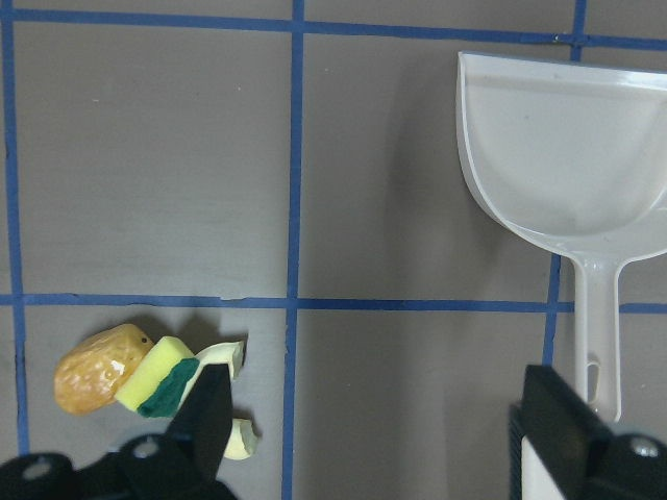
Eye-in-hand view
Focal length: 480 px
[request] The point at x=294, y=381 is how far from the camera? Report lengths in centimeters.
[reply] 43.6 centimeters.
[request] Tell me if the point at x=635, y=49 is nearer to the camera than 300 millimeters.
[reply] No
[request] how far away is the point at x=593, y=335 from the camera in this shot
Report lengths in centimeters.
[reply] Depth: 37.1 centimeters.
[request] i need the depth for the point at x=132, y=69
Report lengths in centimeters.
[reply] The point at x=132, y=69 sits about 41.0 centimeters away.
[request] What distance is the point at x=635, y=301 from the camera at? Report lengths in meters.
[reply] 0.451 meters.
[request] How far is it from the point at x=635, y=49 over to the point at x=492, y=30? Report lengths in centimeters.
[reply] Around 13.1 centimeters, point to point.
